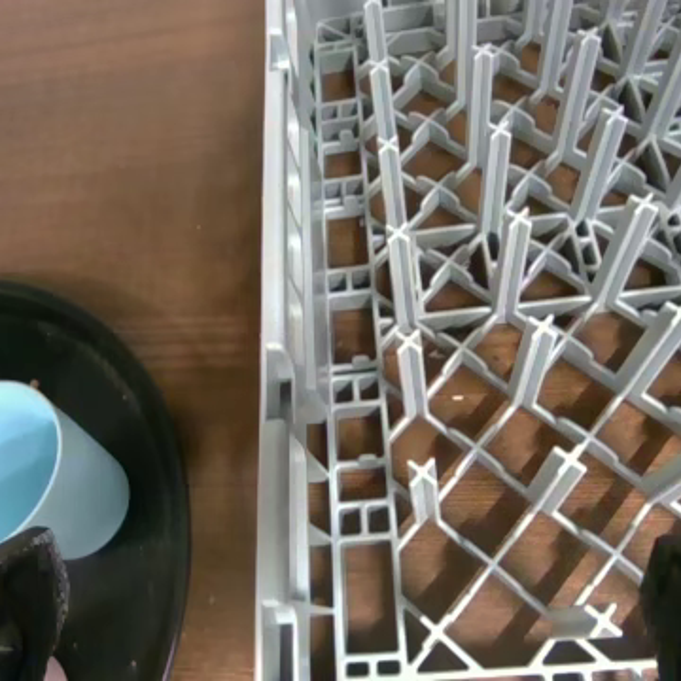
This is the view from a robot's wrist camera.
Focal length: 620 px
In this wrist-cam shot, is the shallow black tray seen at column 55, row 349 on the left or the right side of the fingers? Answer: left
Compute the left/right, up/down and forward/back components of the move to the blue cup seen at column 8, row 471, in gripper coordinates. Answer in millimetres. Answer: left by 173 millimetres; down by 117 millimetres; forward by 178 millimetres
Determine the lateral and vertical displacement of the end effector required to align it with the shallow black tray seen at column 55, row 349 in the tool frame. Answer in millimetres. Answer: left by 185 millimetres; down by 93 millimetres
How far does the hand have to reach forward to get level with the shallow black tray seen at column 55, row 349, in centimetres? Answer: approx. 27 centimetres
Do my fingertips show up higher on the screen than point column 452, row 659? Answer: yes
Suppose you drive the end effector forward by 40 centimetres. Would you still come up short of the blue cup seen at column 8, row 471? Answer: no
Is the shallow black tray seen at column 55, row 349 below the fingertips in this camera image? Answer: no
